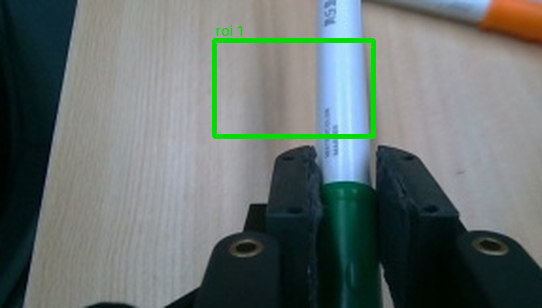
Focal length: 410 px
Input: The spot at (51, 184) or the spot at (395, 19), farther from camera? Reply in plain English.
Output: The spot at (395, 19) is deeper.
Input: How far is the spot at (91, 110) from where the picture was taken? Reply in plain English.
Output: It's about 0.176m away.
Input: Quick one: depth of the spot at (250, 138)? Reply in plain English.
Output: Roughly 0.168m.
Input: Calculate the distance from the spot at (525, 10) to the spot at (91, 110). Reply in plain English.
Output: My estimate is 0.195m.
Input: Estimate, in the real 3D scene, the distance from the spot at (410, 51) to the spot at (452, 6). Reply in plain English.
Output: My estimate is 0.028m.
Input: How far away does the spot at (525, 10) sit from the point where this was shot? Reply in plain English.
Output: Depth: 0.175m.
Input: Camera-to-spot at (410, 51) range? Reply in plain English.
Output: The camera is 0.185m from the spot at (410, 51).
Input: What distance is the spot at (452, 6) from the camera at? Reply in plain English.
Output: Maybe 0.182m.
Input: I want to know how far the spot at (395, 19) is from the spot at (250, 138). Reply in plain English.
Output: 0.094m
